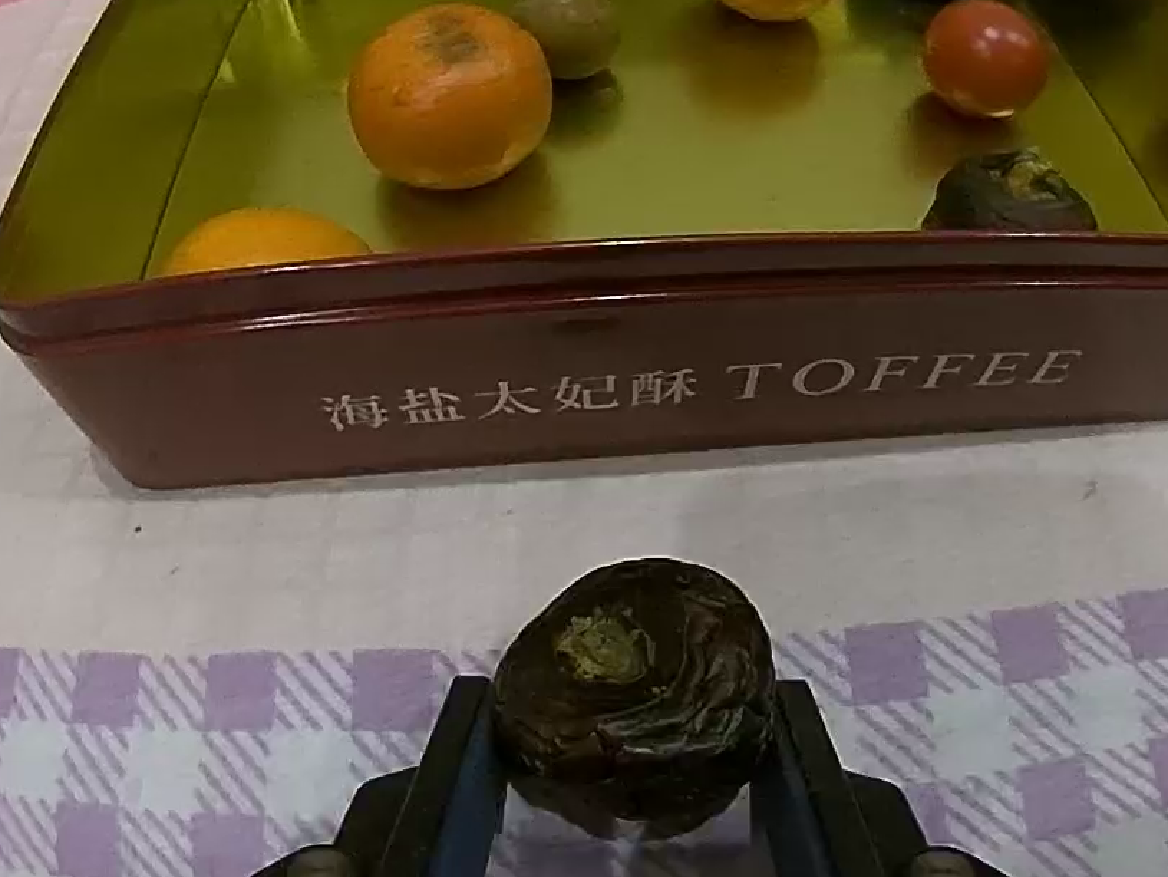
> In the camera view, does sliding the red tomato at (985, 56) toward the dark wrinkled fruit at (633, 691) mean moving it left or right?
A. right
B. left
B.
> Going left to right through the image, is the dark wrinkled fruit at (633, 691) the first of the red tomato at (985, 56) and the dark wrinkled fruit at (633, 691) you would count?
A. no
B. yes
B.
> If the camera were focused on the dark wrinkled fruit at (633, 691), would switching to the red tomato at (985, 56) mean focusing nearer?
A. yes
B. no
B.
